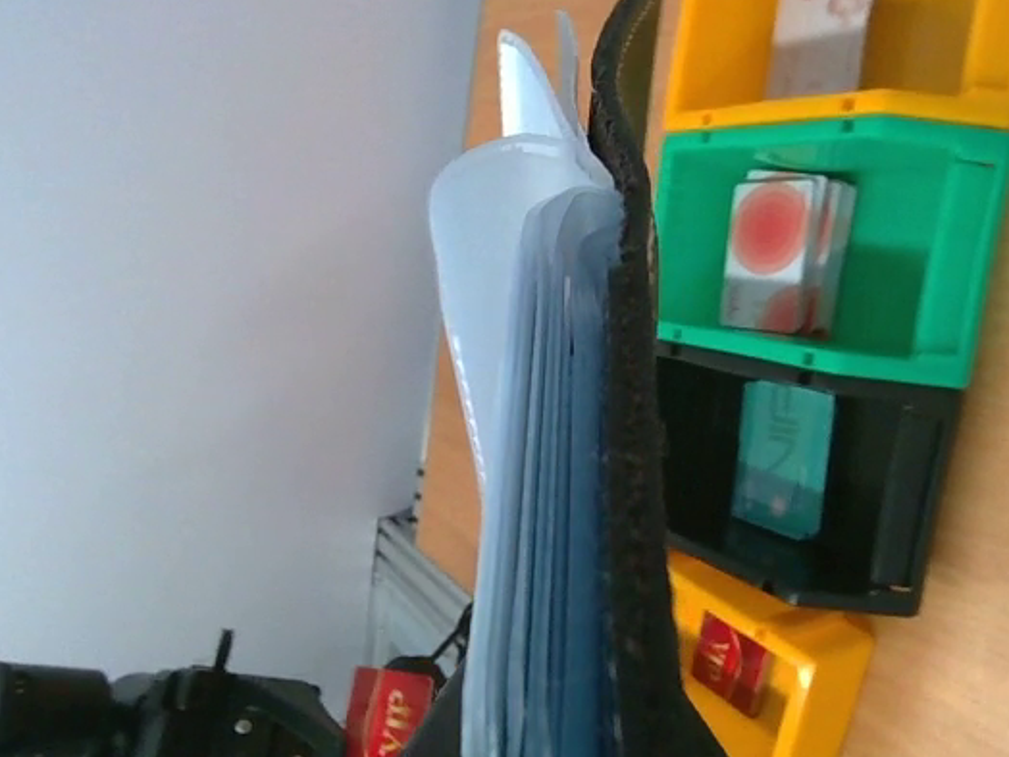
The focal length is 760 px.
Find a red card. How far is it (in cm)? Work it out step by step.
Position in the image: (730, 663)
Edge pixels: (699, 643), (763, 686)
Size in the image = √((763 − 699)² + (686 − 643)²) = 77 px
Actual size ≈ 5.2 cm
Depth = focal length × actual size ÷ size in the image = 760 × 5.2 ÷ 77 = 51.3 cm
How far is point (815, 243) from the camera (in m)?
0.43
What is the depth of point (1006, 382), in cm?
37.9
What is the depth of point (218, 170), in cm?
70.5
